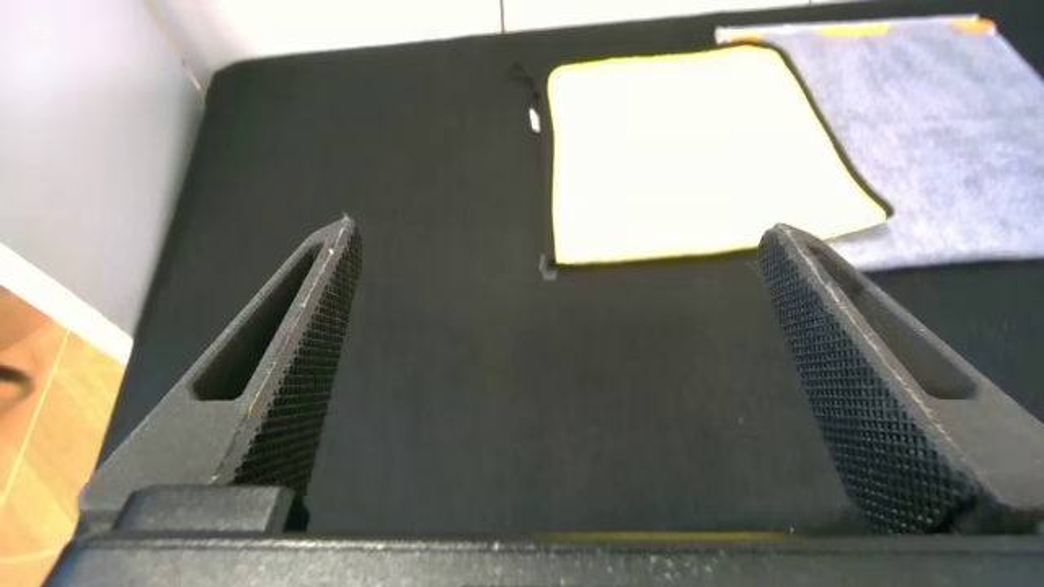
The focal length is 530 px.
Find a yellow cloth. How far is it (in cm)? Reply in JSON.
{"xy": [697, 160], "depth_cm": 53.1}
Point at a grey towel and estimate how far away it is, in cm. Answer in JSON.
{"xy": [925, 90], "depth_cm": 60.1}
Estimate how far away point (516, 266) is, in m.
0.464
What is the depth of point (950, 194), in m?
0.498
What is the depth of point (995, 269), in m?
0.453
